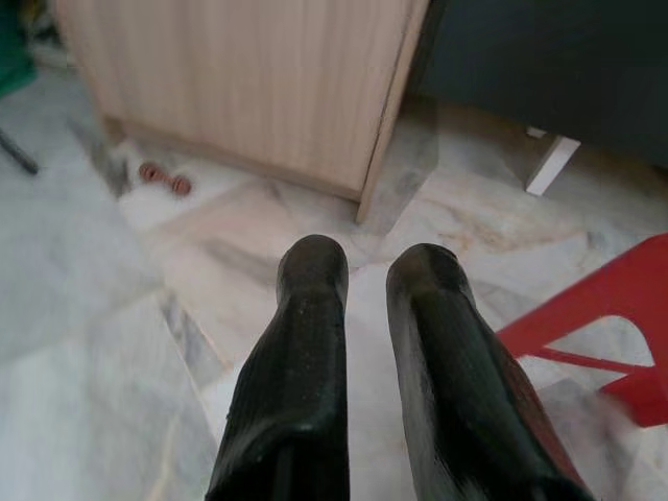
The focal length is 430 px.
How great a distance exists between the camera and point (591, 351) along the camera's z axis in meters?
0.779

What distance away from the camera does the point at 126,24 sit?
65.3cm

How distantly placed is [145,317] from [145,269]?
96 millimetres

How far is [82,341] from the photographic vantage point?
652 mm

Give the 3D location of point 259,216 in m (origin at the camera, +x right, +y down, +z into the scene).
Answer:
(-0.158, -0.065, 0.845)

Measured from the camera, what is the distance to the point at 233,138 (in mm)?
786

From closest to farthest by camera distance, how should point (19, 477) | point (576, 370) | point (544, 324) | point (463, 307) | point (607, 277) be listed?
1. point (463, 307)
2. point (607, 277)
3. point (544, 324)
4. point (19, 477)
5. point (576, 370)

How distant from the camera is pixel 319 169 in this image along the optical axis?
78.9cm

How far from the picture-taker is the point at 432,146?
3.469ft

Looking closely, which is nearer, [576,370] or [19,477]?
[19,477]

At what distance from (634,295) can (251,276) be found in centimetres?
57.7

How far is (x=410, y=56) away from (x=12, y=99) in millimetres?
888

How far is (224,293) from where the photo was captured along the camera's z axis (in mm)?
736

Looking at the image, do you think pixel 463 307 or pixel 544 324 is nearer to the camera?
pixel 463 307

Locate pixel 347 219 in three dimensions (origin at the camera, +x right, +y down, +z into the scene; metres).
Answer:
(0.018, -0.061, 0.874)

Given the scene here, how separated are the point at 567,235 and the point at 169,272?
842 mm

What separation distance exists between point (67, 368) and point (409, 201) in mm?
701

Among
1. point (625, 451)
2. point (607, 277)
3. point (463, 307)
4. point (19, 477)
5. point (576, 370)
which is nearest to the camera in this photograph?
point (463, 307)

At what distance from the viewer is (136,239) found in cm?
77.7

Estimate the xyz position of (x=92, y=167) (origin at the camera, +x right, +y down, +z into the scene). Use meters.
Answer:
(-0.502, -0.167, 0.855)

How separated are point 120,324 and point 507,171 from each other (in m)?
0.912

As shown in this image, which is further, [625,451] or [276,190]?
[276,190]

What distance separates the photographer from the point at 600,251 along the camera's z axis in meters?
0.933
